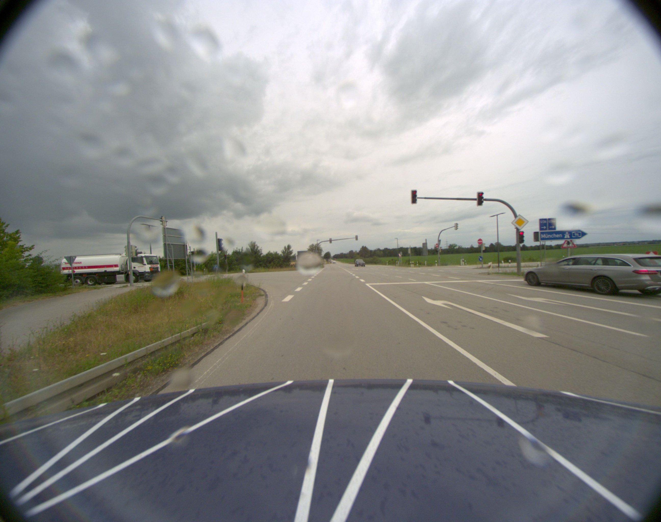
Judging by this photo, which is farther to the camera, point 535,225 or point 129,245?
point 129,245

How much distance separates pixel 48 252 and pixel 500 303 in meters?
24.5

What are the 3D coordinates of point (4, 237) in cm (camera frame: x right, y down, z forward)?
(-2106, -169, 1491)

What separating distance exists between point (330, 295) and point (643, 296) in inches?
460

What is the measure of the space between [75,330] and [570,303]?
14.0 meters

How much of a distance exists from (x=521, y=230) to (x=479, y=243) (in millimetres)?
15039

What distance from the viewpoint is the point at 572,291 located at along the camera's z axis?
10.0 meters

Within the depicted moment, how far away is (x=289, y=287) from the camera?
46.7 feet

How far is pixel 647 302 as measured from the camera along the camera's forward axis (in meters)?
7.60

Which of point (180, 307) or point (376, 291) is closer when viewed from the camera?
point (180, 307)

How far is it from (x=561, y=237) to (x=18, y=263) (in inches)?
1393

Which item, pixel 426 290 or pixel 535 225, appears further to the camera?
pixel 535 225

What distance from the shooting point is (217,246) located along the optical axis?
667 inches

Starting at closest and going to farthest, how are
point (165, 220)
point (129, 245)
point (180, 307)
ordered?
point (180, 307)
point (129, 245)
point (165, 220)

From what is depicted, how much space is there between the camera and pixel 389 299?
9327mm

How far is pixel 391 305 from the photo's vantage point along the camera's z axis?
8005mm

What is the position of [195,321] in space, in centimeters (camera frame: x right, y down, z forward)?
(-398, 168, 679)

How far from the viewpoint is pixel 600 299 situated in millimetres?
8217

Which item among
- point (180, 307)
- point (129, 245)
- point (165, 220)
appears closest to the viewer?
point (180, 307)

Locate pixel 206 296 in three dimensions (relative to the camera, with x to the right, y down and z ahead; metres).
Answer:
(-5.75, 1.49, 10.68)

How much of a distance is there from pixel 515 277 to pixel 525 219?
5688 millimetres

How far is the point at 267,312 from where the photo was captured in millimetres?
7619

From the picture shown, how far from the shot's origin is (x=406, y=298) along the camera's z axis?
9.55 m
